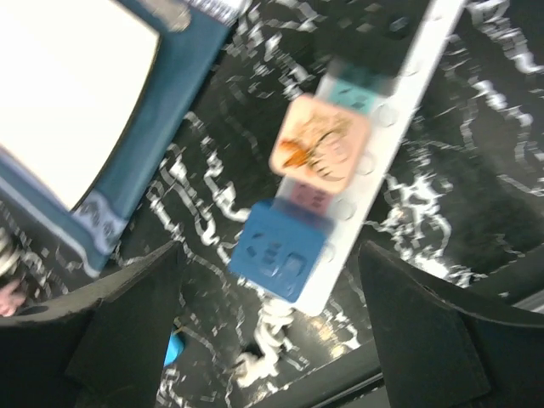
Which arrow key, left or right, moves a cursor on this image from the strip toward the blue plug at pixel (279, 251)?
left
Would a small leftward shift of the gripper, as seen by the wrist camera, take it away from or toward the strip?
away from
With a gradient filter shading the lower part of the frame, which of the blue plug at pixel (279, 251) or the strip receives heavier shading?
the blue plug
